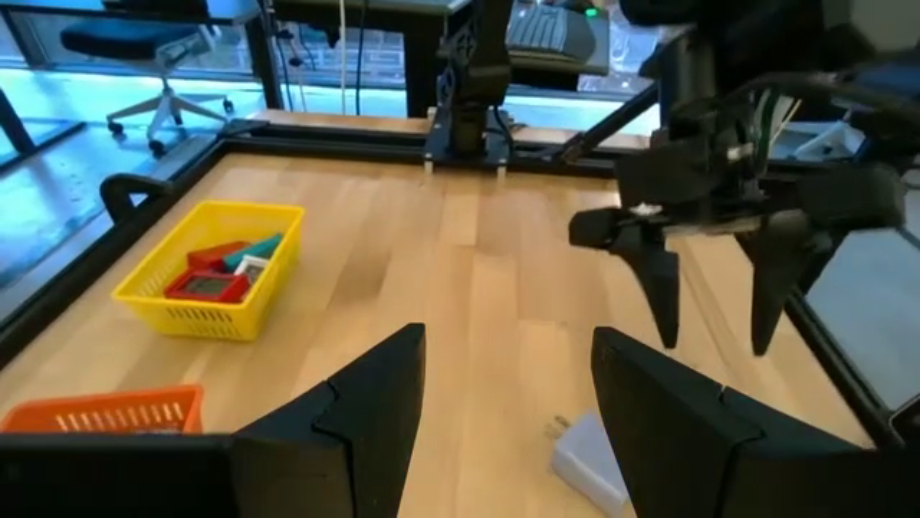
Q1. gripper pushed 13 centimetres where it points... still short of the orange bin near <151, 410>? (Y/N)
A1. Y

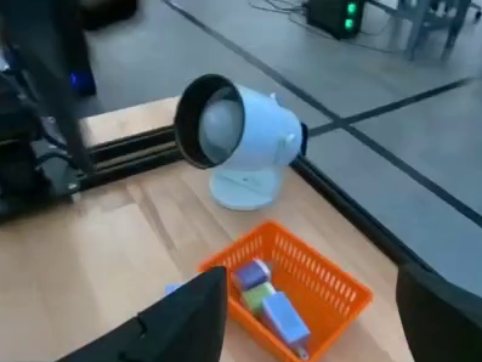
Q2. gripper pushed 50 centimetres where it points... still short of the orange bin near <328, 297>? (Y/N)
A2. N

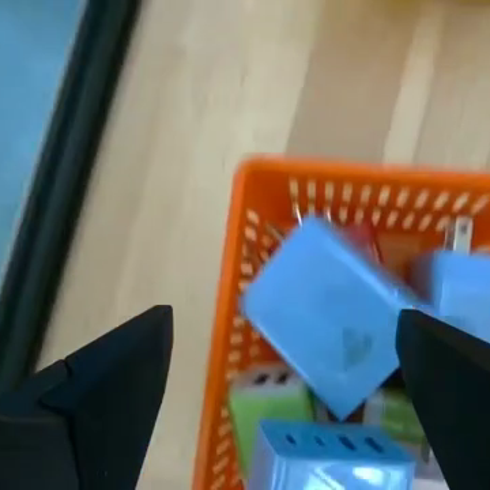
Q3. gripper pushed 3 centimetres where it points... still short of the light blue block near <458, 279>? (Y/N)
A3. Y

